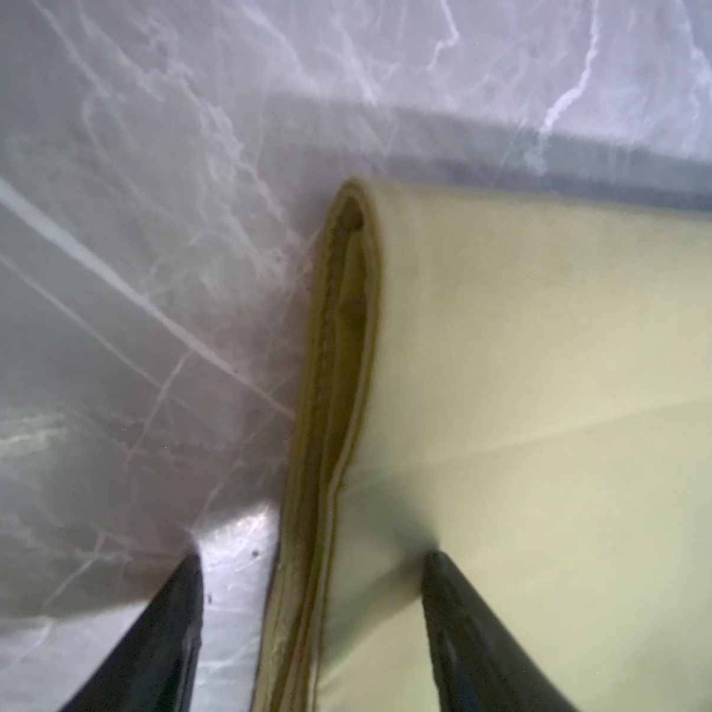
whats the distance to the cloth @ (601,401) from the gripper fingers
around 0.081 metres

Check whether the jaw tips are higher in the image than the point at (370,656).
yes

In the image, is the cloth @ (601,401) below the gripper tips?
no

